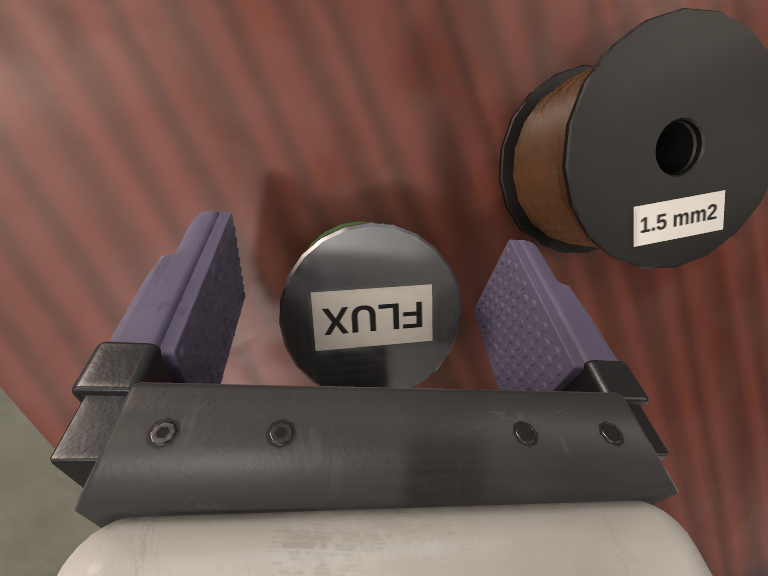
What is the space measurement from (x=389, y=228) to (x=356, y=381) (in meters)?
0.05

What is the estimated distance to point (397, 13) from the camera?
0.15 m

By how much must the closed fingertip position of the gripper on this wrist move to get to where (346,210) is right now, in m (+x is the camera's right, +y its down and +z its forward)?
(-0.012, -0.027, 0.029)

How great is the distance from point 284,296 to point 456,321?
0.192 feet

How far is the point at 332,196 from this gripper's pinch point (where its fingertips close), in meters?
0.05

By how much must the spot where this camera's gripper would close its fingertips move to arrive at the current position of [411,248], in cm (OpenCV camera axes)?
(1.4, -0.6, -1.3)

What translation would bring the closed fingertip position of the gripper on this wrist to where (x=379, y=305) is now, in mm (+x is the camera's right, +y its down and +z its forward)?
(3, 13, -11)

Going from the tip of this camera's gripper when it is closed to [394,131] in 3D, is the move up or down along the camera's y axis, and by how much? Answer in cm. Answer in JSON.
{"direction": "up", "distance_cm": 6.1}

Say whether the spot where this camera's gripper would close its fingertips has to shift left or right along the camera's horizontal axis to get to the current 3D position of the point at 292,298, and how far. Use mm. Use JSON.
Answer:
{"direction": "left", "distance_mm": 25}

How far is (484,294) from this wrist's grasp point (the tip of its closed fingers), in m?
0.04

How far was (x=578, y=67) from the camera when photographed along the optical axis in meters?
0.16

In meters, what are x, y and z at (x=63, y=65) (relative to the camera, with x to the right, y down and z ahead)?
(-0.119, -0.083, 0.134)

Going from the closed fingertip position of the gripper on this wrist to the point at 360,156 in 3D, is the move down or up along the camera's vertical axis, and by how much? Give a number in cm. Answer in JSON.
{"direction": "up", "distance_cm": 5.0}

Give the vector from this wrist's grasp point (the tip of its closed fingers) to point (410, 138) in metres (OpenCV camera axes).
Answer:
(0.016, -0.058, 0.027)

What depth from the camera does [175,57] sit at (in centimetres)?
13.9

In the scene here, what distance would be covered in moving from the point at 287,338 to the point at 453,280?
58 millimetres

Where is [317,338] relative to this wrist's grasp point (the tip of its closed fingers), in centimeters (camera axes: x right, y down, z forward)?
(-1.7, 2.4, -1.1)

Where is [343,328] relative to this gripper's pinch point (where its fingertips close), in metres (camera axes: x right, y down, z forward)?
(-0.009, 0.020, -0.011)

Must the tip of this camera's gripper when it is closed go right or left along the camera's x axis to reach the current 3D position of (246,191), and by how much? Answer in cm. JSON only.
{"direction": "left", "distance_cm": 5.3}

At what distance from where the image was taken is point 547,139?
137mm
